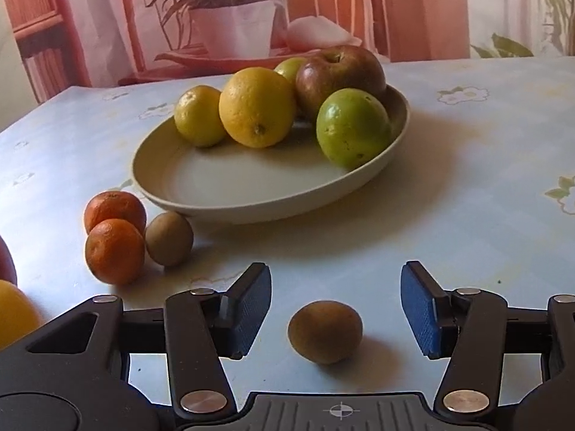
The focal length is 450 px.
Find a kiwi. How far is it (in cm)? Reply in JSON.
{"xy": [325, 330], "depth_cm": 15.5}
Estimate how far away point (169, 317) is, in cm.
8.2
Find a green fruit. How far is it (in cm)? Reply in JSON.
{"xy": [354, 127], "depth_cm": 25.8}
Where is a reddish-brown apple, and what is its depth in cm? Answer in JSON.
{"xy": [340, 81], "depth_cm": 29.1}
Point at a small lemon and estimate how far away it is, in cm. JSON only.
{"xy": [200, 115], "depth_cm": 32.0}
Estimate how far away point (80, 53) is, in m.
0.690
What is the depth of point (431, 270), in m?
0.201
